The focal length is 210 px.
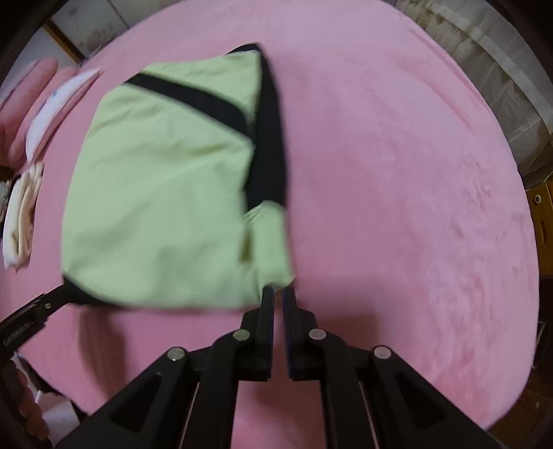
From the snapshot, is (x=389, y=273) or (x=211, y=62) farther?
(x=211, y=62)

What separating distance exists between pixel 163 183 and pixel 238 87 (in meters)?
0.127

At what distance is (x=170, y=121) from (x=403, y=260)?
9.72 inches

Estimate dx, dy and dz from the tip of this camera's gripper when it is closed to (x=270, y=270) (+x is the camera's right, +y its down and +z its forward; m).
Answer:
(-0.004, -0.014, 0.004)

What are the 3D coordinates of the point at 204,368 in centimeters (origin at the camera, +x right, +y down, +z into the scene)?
(-2.5, 4.7, 6.2)

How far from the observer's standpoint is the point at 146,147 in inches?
6.54

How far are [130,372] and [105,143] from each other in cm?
25.5

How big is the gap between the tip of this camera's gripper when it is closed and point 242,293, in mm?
22

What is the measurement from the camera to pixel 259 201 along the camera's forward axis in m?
0.148

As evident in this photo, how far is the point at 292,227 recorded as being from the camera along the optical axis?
149 mm

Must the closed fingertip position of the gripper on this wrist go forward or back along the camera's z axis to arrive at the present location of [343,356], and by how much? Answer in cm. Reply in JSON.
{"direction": "back", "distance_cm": 6.7}

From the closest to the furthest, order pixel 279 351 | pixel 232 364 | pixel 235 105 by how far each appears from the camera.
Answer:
pixel 232 364 < pixel 279 351 < pixel 235 105

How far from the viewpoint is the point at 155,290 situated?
141 mm

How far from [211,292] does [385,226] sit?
5.23 inches

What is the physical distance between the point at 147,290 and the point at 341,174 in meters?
0.176

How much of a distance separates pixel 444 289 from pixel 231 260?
17.3 cm

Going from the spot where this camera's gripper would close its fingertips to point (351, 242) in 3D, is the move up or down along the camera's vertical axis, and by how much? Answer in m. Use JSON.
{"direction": "up", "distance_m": 0.032}

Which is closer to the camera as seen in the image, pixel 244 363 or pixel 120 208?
pixel 244 363

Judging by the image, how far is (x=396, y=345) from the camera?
0.421 feet

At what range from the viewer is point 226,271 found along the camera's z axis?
0.445 ft

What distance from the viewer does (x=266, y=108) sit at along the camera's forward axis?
170mm

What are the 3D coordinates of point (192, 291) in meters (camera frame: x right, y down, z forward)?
(-0.059, 0.039, 0.140)

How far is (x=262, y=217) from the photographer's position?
14.3cm

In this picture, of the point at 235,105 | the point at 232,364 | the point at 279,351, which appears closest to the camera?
the point at 232,364

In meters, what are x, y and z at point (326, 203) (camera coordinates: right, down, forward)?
(0.036, -0.023, 0.148)

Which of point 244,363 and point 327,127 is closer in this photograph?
point 244,363

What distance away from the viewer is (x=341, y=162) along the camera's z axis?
153 millimetres
